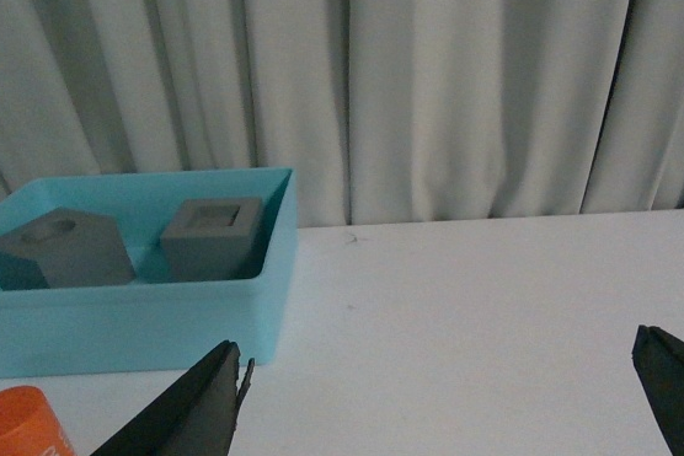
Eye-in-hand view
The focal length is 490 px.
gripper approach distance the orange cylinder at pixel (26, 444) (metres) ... 0.126
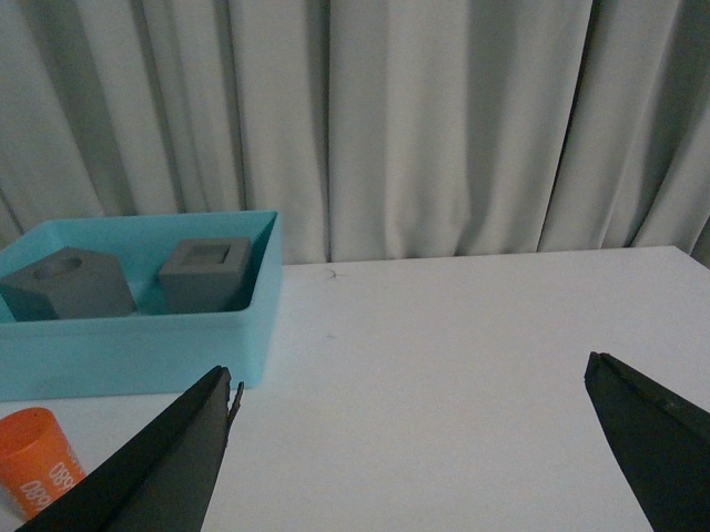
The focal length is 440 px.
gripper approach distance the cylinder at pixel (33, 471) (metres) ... 0.123
